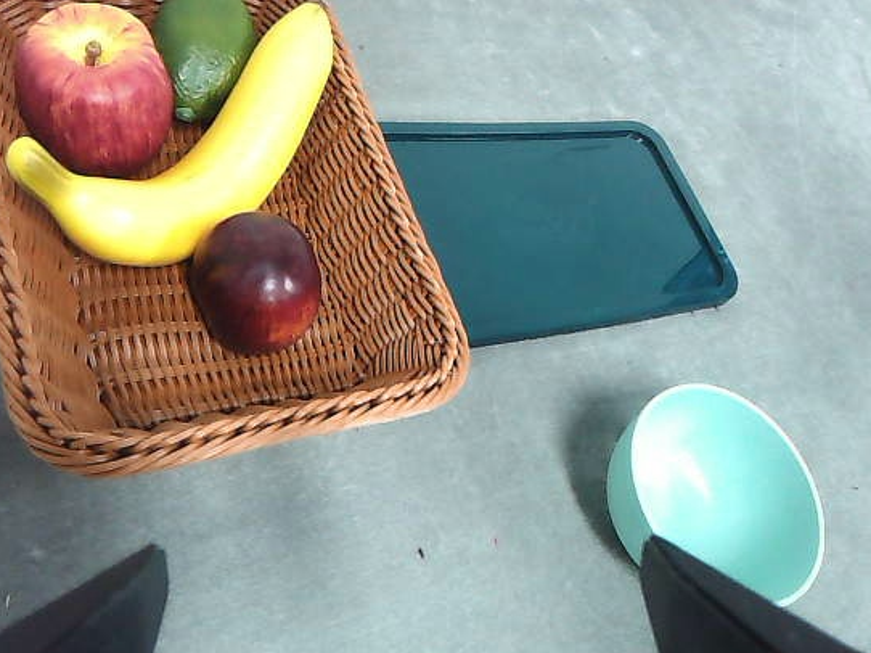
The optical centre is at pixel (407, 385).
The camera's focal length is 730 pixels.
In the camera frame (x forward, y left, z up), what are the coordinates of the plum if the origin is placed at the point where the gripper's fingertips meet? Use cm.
(19.5, 6.8, 7.4)

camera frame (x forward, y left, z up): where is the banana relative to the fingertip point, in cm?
(22.9, 9.9, 13.8)

